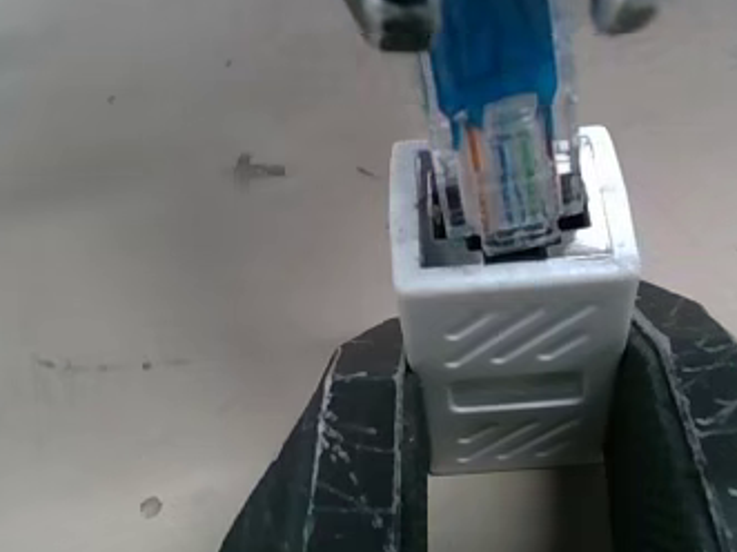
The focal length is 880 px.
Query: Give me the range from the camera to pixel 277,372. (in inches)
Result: 4 inches
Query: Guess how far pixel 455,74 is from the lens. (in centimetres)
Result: 7 centimetres
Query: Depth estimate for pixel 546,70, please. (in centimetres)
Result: 7 centimetres
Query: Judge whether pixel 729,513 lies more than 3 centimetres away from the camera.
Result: yep
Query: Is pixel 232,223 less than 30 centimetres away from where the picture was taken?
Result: yep
